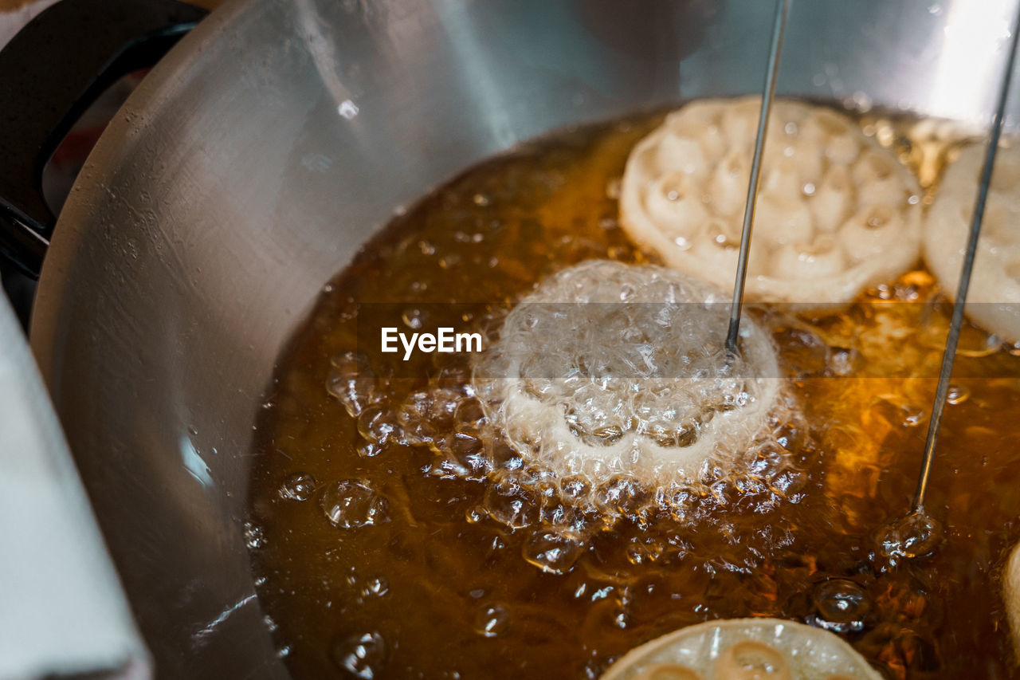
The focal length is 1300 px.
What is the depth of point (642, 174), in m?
0.383
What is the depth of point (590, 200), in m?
0.391
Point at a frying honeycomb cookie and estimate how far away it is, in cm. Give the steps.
Pixel: (625, 377)
Endpoints: (476, 367), (778, 386)
Apparent size = √((778 - 476)² + (386 - 367)²) = 303 px
Real size ≈ 7.8 cm
Distance from the camera = focal length × real size / apparent size = 1300 × 7.8 / 303 = 33.5 cm
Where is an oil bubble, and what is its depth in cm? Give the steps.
Pixel: (909, 536)
Endpoints: (878, 546), (942, 527)
Apparent size = √((942 - 878)² + (546 - 527)²) = 67 px
Real size ≈ 1.6 cm
Distance from the camera = focal length × real size / apparent size = 1300 × 1.6 / 67 = 31.0 cm
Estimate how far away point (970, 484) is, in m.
0.321
